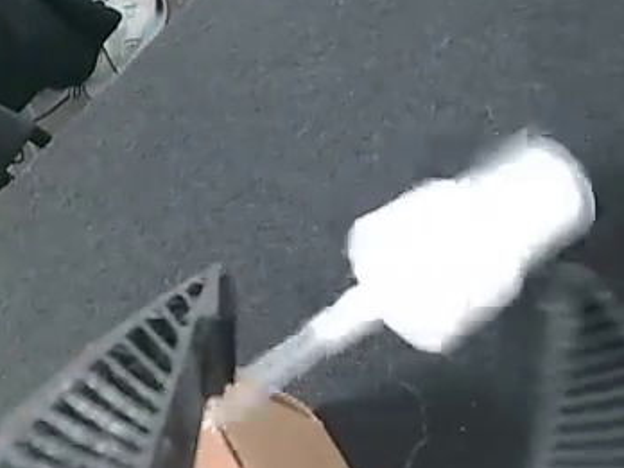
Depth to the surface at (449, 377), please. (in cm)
16 cm from the camera.

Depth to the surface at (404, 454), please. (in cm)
16 cm from the camera.

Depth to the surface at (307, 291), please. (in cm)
18 cm from the camera.

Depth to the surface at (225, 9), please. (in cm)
22 cm from the camera.

